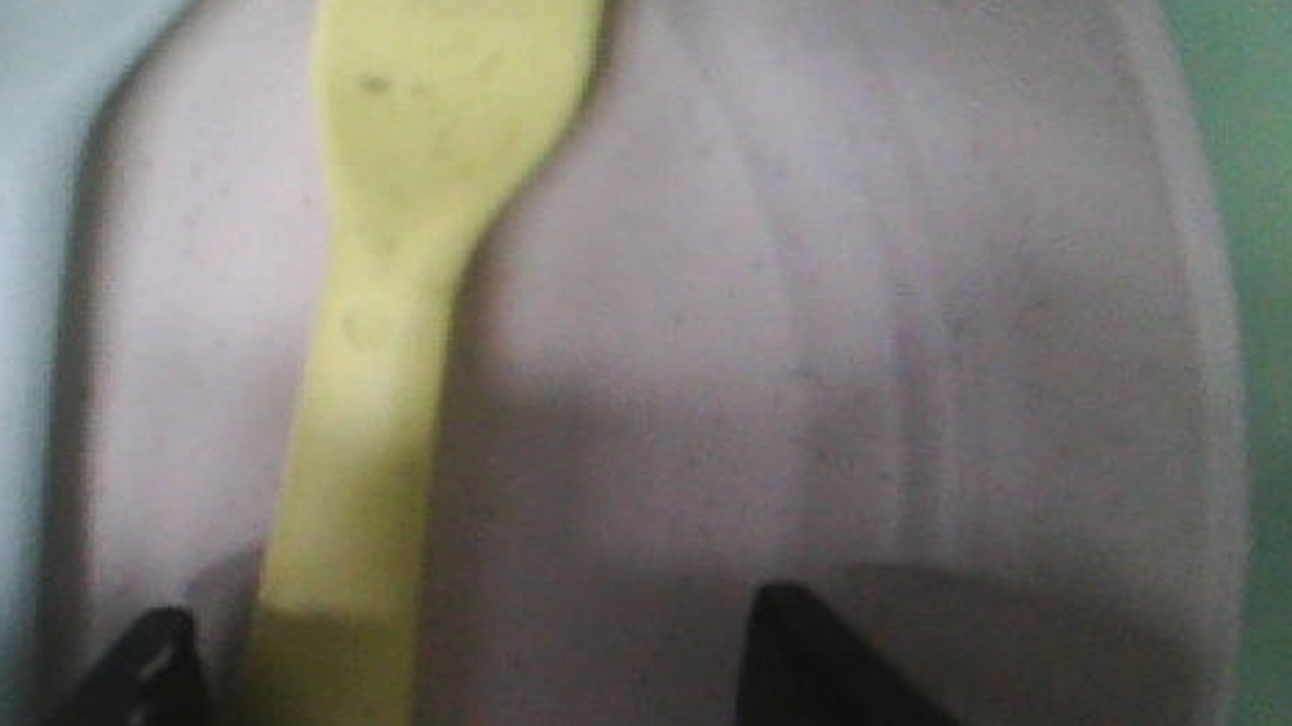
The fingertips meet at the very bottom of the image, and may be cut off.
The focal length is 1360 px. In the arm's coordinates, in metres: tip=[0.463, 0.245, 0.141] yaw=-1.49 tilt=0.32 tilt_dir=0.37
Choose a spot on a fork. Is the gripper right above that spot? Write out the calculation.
Fork: at (462, 6)
Where the gripper would land: (512, 671)
Offset right in the image ~ -0.001 m
Offset up in the image ~ 0.059 m
Image right, in the arm's axes = (cos(yaw), sin(yaw)) = (cos(-1.49), sin(-1.49)) = (0.081, -0.997)
Image up, in the arm's axes = (-sin(yaw), cos(yaw)) = (0.997, 0.081)
Move = offset right * image right + offset up * image up = -0.001 * (0.081, -0.997) + 0.059 * (0.997, 0.081) = (0.059, 0.006) m
Goal = tip + move = (0.463, 0.245) + (0.059, 0.006) = (0.522, 0.251) m
Length of the move = sqrt(0.059**2 + 0.006**2) = 0.059 m
Lined up (within 0.02 m)? 0.059 >= 0.02, so no
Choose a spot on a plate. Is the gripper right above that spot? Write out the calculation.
Plate: at (854, 296)
Where the gripper would land: (512, 671)
Offset right in the image ~ 0.032 m
Offset up in the image ~ 0.035 m
Image right, in the arm's axes = (cos(yaw), sin(yaw)) = (cos(-1.49), sin(-1.49)) = (0.081, -0.997)
Image up, in the arm's axes = (-sin(yaw), cos(yaw)) = (0.997, 0.081)
Move = offset right * image right + offset up * image up = 0.032 * (0.081, -0.997) + 0.035 * (0.997, 0.081) = (0.037, -0.029) m
Goal = tip + move = (0.463, 0.245) + (0.037, -0.029) = (0.500, 0.216) m
Length of the move = sqrt(0.037**2 + (-0.029)**2) = 0.047 m
Lined up (within 0.02 m)? 0.047 >= 0.02, so no
